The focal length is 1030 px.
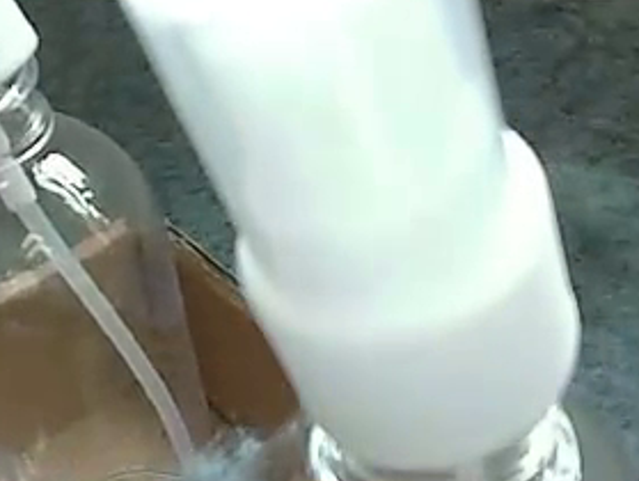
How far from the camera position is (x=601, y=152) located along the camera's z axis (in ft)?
0.928

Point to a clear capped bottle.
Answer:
(369, 335)

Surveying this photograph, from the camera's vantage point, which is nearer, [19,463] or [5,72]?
[5,72]

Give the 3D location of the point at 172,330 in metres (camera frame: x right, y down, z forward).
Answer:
(-0.022, 0.014, 0.155)

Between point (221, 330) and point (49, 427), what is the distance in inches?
2.31

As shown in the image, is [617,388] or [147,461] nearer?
[147,461]

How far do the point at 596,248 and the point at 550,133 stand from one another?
48 millimetres

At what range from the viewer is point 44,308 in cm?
13.6

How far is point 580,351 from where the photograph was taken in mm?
229

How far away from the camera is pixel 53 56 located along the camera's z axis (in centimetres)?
34.4

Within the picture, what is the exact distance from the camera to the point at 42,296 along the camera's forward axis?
0.442 ft

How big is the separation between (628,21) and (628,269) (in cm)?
11.3

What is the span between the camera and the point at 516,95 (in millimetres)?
306

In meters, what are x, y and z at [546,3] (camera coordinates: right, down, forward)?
(0.073, -0.076, 0.343)

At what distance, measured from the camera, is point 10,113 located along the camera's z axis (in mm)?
123

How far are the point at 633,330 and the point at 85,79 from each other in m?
0.189

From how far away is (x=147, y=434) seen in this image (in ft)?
0.517

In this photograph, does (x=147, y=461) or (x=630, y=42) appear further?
(x=630, y=42)
